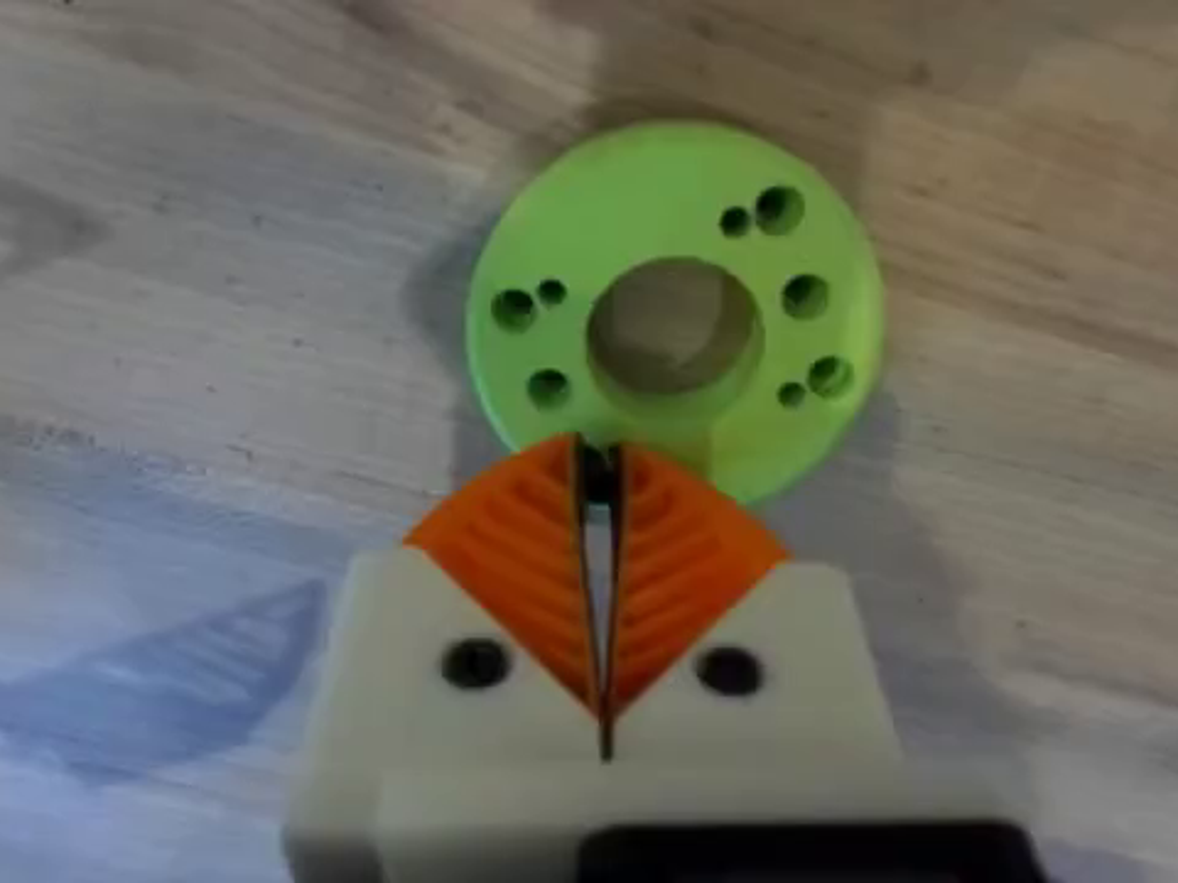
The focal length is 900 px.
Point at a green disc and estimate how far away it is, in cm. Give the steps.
Pixel: (663, 192)
Edges: (481, 254), (880, 348)
Size in the image = √((880 − 481)² + (348 − 254)²) = 410 px
True size ≈ 8.6 cm
Distance = focal length × true size ÷ size in the image = 900 × 8.6 ÷ 410 = 18.9 cm
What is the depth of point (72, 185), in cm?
19.8
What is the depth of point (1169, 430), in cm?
21.9
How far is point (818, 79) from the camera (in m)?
0.188
